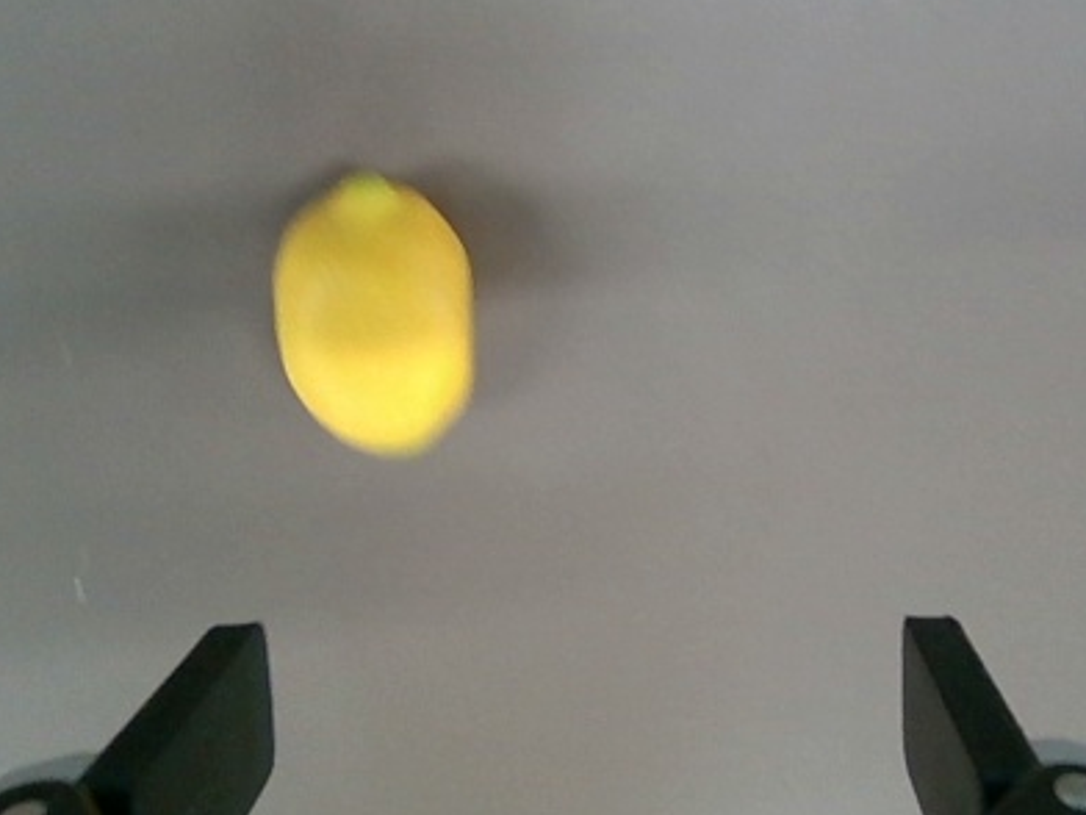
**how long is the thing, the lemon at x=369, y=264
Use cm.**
8.9

